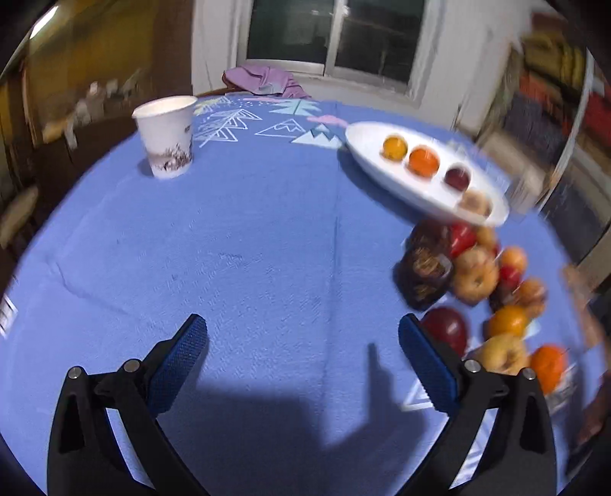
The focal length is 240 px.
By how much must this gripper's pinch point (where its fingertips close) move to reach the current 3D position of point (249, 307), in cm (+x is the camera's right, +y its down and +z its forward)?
(-3.4, 0.1, 1.6)

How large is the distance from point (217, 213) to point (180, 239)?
4.2cm

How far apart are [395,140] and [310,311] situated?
0.871ft

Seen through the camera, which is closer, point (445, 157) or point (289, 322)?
point (289, 322)

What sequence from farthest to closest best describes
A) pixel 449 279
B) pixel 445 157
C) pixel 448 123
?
pixel 448 123 > pixel 445 157 > pixel 449 279

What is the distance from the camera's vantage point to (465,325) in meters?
0.117

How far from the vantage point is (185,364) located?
8.2cm

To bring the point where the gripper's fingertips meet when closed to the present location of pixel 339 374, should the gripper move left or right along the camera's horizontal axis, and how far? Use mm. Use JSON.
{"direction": "right", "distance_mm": 23}

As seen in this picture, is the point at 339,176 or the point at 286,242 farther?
the point at 339,176

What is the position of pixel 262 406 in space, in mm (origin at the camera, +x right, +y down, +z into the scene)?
(-22, 84, 107)

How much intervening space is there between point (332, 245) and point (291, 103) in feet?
1.389

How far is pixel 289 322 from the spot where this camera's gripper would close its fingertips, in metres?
0.018

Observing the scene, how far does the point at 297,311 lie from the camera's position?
0.491ft

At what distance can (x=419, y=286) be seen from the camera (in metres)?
0.149

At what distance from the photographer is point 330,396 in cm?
11.5

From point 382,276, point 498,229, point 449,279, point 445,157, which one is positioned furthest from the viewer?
point 445,157

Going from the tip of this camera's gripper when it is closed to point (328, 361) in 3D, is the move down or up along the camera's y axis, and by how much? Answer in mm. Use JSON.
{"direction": "down", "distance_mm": 31}

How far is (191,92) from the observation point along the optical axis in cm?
103.0

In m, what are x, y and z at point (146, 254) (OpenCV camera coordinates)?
(-0.125, 0.002, 0.158)

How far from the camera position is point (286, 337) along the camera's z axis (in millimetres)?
137

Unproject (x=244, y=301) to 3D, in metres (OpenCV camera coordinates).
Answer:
(-0.038, 0.032, 0.149)

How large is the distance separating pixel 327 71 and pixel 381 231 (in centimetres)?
138.3

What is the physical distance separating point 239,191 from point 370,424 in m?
0.226

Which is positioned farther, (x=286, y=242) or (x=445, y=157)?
(x=445, y=157)

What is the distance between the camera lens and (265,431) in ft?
0.319

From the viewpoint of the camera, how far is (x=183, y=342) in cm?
8.4

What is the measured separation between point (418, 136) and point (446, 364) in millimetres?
413
